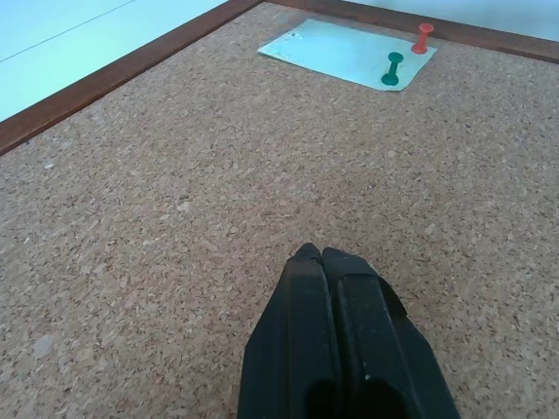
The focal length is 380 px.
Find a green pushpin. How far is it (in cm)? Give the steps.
Location: (393, 71)
Opposite edges: (388, 84), (397, 53)
Apparent size = √((397 - 388)² + (84 - 53)²) = 32 px
Real size ≈ 1.3 cm
Distance from the camera = focal length · real size / apparent size = 380 · 1.3 / 32 = 15.4 cm
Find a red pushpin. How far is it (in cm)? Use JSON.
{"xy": [423, 38], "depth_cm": 18.4}
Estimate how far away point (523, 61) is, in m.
0.178
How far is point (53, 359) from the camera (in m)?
0.092
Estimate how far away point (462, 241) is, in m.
0.111
